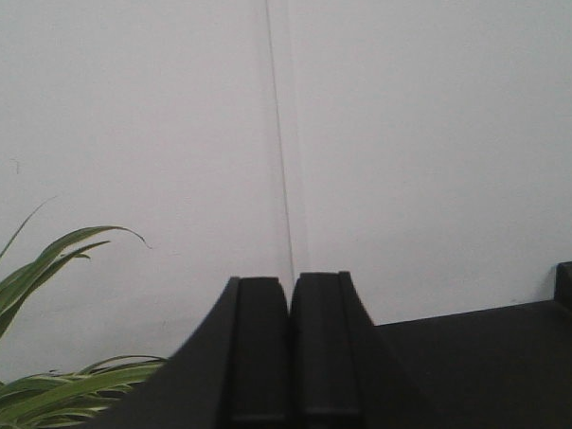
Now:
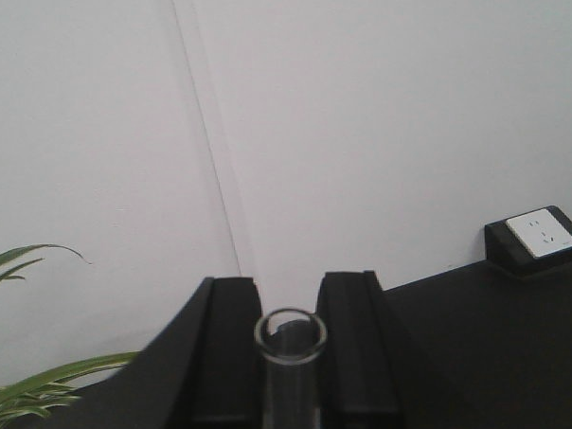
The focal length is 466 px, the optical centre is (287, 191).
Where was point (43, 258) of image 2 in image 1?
[109, 240]
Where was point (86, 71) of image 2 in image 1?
[171, 61]
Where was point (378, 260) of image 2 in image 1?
[434, 284]
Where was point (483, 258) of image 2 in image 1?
[551, 297]
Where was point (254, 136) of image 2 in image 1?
[327, 143]
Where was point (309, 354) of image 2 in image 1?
moved
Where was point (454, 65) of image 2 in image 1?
[549, 91]
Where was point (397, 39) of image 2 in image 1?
[492, 57]
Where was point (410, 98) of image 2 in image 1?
[497, 121]
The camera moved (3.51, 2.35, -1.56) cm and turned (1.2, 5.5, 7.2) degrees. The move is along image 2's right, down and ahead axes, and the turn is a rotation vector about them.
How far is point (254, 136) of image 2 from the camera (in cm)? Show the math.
Same point in image 1: (327, 143)
Lens distortion: small
Corrected for the turn = (327, 143) rotated by (-1.2, -5.5, -7.2) degrees = (277, 151)
Shift in x = 277 - 254 = 23 px
Pixels from centre = 277 - 287 = -10 px
Depth = (focal length * move right - pixels from centre * move ahead) / shift = (466 * 3.51 - (-10) * (-1.56)) / 23 = (1635.66 - 15.6) / 23 = 1620.06 / 23 = 70.4 cm
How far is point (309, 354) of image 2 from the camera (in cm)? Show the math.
Same point in image 1: it moved, so can't triangulate
Depth by eye: about 9.1 cm
